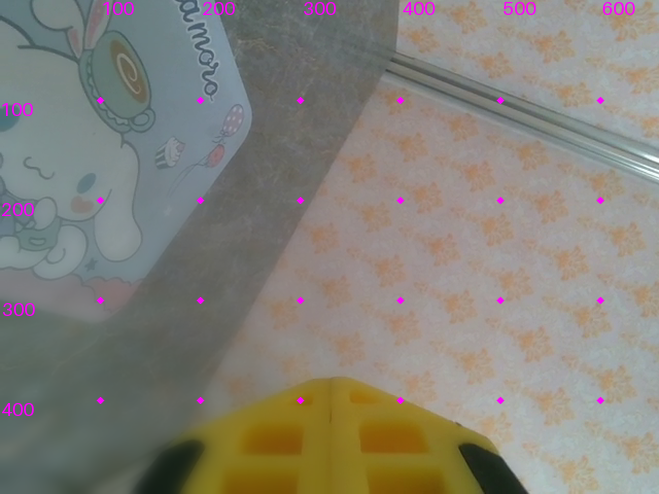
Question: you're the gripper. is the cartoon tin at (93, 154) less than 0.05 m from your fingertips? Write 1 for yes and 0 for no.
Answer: 0

